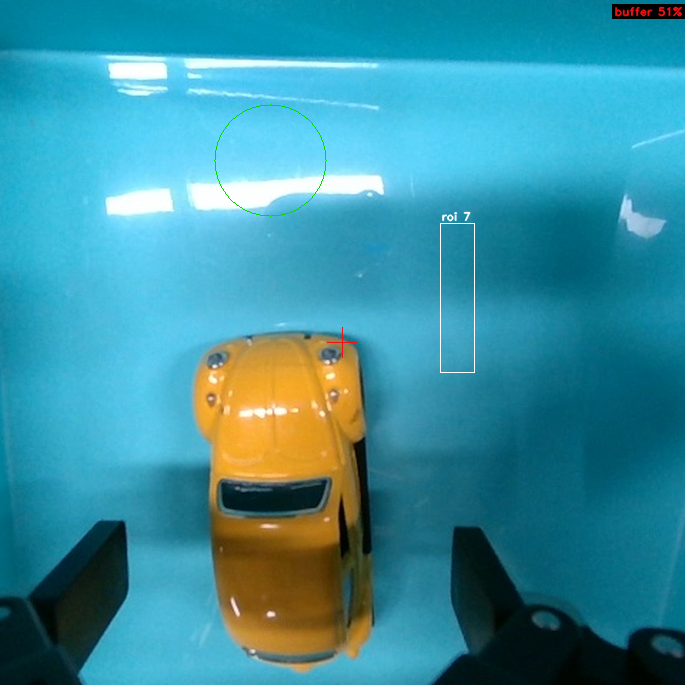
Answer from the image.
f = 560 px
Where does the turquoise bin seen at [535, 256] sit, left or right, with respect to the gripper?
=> right
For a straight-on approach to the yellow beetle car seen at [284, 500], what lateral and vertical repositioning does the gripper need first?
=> left 0.0cm / up 2.4cm
